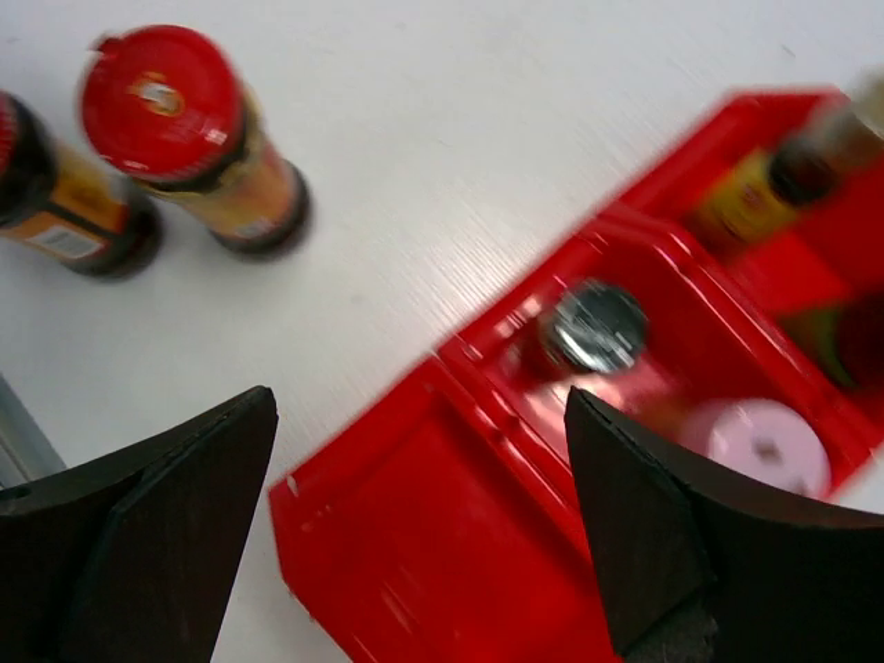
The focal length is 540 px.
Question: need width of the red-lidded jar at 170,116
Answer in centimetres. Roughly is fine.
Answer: around 6 centimeters

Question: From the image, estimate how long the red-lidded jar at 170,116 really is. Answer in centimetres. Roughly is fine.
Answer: around 13 centimeters

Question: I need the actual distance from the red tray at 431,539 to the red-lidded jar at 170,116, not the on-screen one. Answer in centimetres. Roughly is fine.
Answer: around 25 centimeters

